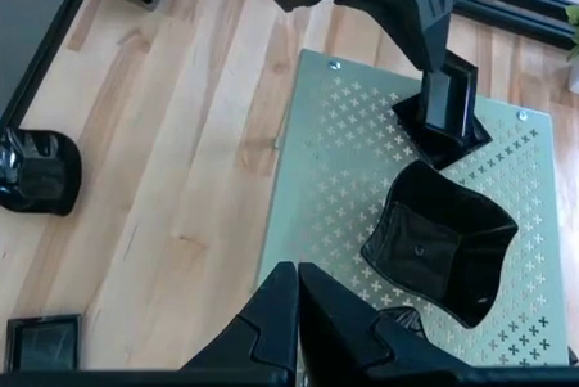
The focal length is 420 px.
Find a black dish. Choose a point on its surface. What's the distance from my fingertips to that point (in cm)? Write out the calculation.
Where the fingertips would meet: pixel (307, 287), depth ≈ 10.9 cm
Black dish: pixel (435, 248), depth ≈ 30.1 cm
Ahead = object depth − fingertip depth = 30.1 − 10.9 = 19.2 cm
Right of the fingertips ≈ 11.1 cm
Down from the fingertips ≈ 0.5 cm
Total distance = √(ahead² + right² + down²) = √(19.2² + 11.1² + 0.5²) = 22.2 cm
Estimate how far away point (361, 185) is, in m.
0.31
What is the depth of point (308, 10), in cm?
55.7
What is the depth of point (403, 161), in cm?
32.7
